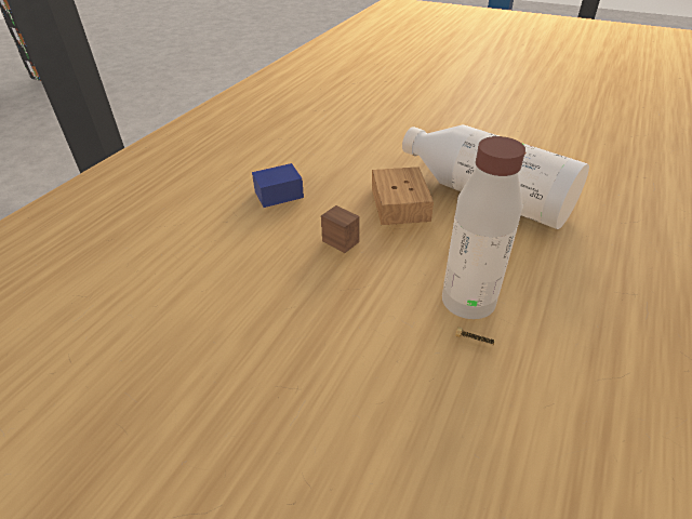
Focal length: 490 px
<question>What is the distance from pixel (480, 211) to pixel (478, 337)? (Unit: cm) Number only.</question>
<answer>10</answer>
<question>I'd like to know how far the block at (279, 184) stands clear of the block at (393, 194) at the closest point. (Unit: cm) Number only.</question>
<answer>8</answer>
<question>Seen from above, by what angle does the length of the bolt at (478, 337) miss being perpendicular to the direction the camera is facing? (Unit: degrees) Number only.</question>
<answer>23</answer>
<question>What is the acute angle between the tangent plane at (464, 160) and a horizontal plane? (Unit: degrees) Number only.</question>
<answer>61</answer>
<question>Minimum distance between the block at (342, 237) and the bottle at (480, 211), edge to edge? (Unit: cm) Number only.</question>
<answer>10</answer>
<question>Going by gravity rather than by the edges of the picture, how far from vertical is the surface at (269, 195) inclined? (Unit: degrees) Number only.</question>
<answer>0</answer>
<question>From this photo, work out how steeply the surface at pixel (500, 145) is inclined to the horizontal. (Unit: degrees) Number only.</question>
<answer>0</answer>
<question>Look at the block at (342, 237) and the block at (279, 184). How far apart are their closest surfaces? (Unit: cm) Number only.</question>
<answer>7</answer>
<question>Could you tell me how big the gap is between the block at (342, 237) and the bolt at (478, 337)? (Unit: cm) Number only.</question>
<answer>13</answer>
